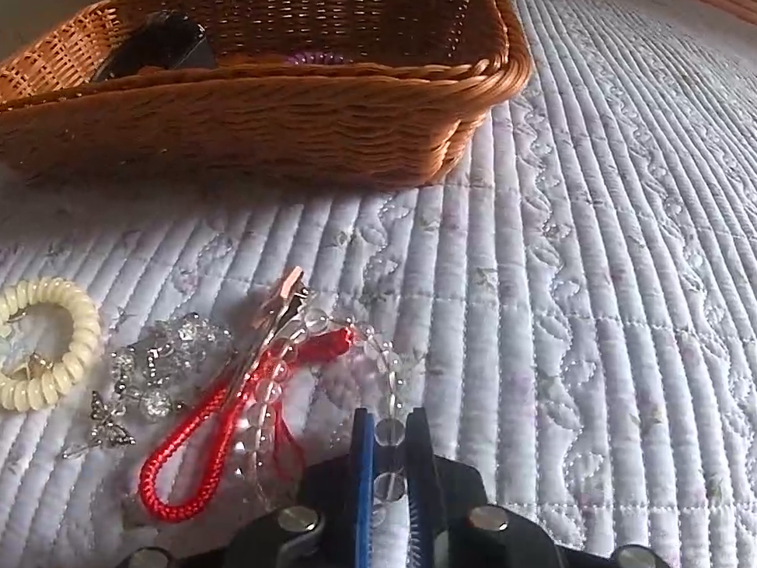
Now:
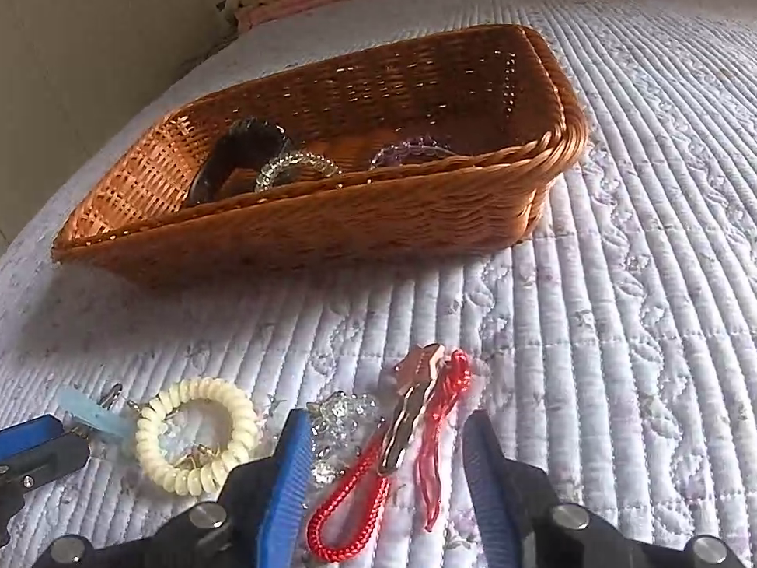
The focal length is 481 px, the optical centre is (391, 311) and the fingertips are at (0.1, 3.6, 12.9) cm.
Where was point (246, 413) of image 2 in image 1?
[89, 324]
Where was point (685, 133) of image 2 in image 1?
[633, 120]
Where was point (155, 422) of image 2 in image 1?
out of view
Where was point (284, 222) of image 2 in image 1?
[172, 113]
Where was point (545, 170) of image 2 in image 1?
[474, 95]
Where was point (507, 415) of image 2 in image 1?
[378, 369]
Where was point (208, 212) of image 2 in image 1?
[94, 91]
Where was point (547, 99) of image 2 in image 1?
[493, 34]
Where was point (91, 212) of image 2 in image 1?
out of view
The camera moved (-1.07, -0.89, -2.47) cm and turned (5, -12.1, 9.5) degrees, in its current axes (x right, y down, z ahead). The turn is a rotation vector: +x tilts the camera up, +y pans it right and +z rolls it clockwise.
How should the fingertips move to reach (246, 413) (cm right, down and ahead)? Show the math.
Same point in image 1: (89, 324)
Lens distortion: too large to triangulate
Depth ≈ 18.1 cm
Right of the camera ≈ -5.7 cm
Down from the camera ≈ 4.0 cm
From the fingertips = (right, down, depth) - fingertips = (-5.7, 4.0, 18.1) - (0.1, 3.6, 12.9) = (-5.8, 0.4, 5.2) cm
Would closing now pinch that exact spot? no
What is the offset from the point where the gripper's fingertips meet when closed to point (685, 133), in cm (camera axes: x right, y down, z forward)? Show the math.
Same point in image 1: (633, 120)
Lens distortion: too large to triangulate
Depth ≈ 25.0 cm
Right of the camera ≈ 18.9 cm
Down from the camera ≈ -11.4 cm
From the fingertips = (right, down, depth) - fingertips = (18.9, -11.4, 25.0) - (0.1, 3.6, 12.9) = (18.8, -15.0, 12.1) cm
Would closing now pinch that exact spot? no
